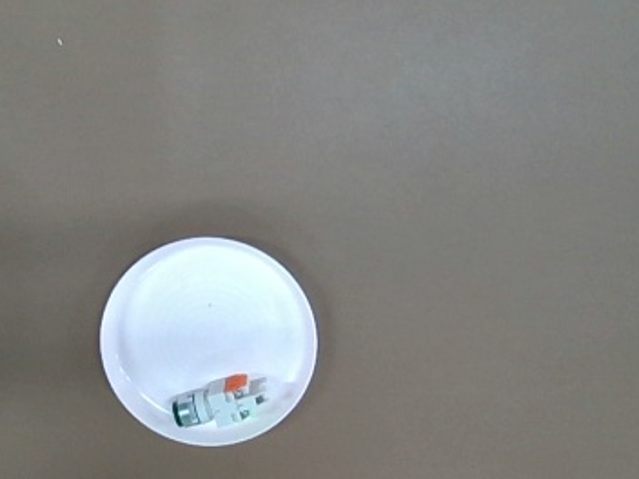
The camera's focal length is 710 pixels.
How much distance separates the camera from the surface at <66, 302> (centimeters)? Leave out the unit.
60.0
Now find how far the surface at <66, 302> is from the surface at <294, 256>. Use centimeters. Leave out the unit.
20.4
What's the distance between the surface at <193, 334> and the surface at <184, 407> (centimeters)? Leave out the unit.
6.3
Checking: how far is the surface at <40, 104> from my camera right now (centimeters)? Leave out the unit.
57.7
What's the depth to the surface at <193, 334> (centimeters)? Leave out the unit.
60.6
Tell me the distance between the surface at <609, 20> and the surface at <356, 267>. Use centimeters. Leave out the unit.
28.8
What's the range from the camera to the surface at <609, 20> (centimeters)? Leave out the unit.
59.2
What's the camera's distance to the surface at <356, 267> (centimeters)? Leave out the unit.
60.9
